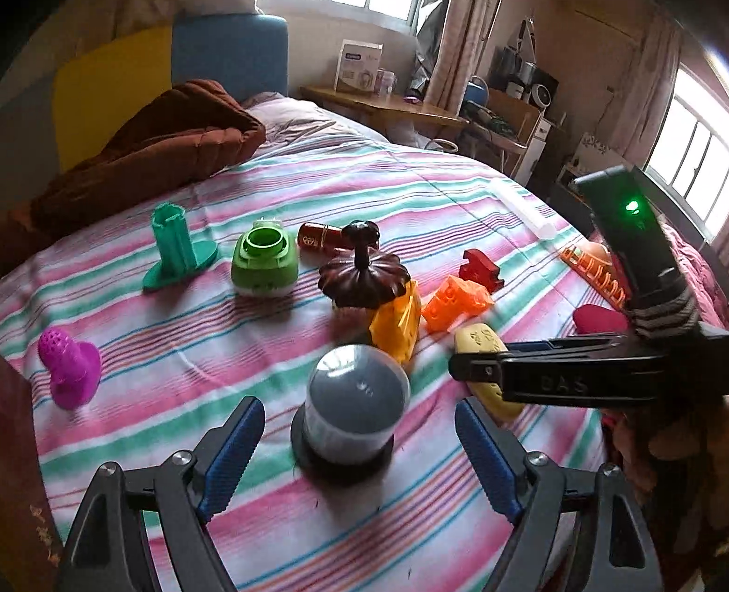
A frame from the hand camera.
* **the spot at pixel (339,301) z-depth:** 0.188 m.
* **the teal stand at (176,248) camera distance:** 0.185 m.
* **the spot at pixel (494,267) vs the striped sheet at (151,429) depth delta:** 0.126 m.
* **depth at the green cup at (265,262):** 0.191 m.
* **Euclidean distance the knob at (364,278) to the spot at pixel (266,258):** 0.070 m.
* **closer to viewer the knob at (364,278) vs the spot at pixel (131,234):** The knob at (364,278).
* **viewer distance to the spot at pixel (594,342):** 0.136 m.
